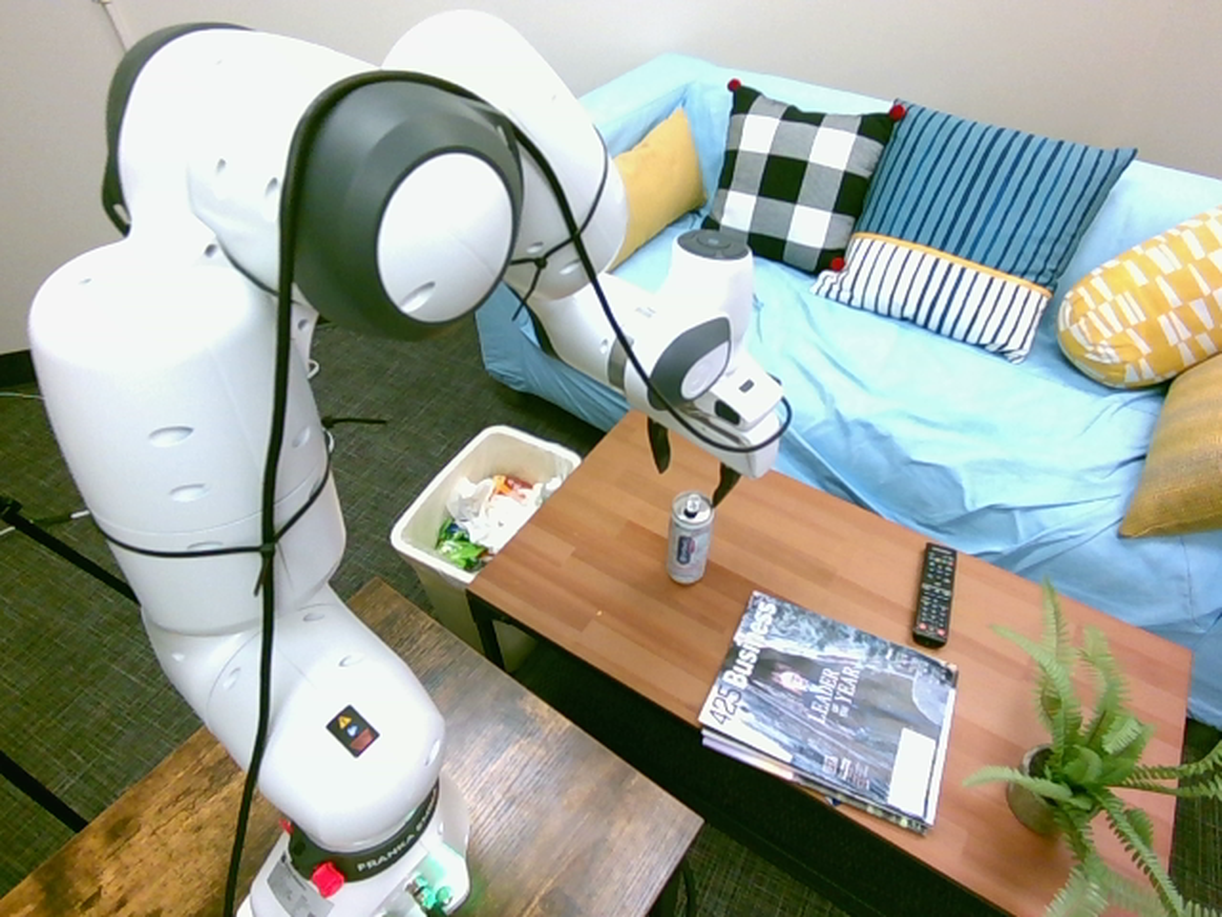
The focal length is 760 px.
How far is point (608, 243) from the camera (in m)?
0.483
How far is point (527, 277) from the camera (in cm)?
48.2
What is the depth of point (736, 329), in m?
0.731
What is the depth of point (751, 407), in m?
0.768
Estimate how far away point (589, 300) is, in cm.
70.0
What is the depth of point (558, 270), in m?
0.475
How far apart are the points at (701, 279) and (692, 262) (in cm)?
1.8
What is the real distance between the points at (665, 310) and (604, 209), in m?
0.218
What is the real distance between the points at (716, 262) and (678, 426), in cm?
24.2
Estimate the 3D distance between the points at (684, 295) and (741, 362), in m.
0.134
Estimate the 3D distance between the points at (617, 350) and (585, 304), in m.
0.058
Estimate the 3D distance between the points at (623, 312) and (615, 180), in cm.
21.6
